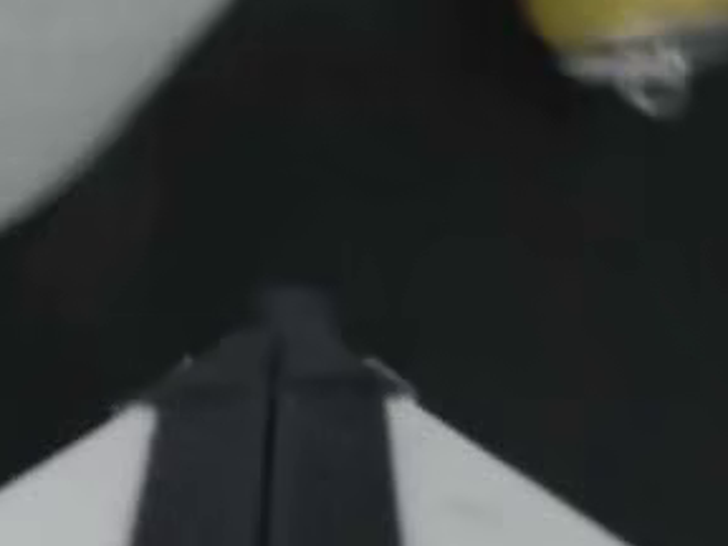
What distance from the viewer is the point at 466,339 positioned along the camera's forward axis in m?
0.45

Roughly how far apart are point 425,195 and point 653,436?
96 millimetres

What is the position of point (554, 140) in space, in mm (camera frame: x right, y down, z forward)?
(55, -38, 473)

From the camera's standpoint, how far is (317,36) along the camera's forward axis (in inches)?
17.64

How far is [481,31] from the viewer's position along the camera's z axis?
1.543 ft

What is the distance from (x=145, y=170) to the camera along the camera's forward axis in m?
0.42

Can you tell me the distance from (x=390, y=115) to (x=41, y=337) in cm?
12.0

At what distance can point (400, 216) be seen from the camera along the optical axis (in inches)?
17.60

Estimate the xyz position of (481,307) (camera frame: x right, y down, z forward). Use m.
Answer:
(0.033, 0.010, 0.451)

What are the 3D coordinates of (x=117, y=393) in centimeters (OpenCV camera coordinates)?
(-6.2, 3.0, 40.1)

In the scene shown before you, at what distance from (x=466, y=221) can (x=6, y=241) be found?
0.429 feet

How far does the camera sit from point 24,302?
397mm

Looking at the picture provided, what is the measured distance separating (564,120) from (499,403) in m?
0.09

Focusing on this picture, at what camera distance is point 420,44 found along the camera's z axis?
461 millimetres

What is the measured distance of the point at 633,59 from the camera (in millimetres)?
451

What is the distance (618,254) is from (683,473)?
6.6 centimetres

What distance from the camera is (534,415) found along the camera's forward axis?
17.73 inches

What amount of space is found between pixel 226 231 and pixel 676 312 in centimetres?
14.0
